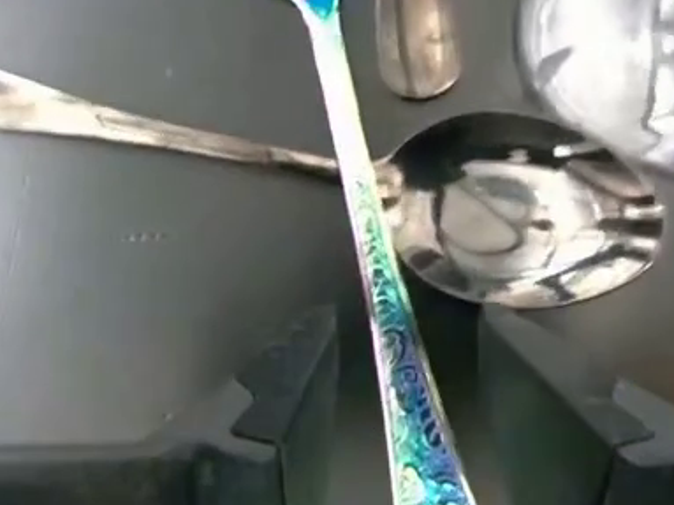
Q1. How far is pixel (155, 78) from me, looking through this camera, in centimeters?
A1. 12.5 cm

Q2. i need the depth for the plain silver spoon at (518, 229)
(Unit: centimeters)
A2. 11.3 cm

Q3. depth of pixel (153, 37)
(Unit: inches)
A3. 4.9 in

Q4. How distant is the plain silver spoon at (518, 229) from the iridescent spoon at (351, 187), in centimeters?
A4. 3.5 cm

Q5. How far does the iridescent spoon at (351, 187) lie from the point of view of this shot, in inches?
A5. 4.6 in

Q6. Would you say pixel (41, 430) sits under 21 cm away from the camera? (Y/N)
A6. Y

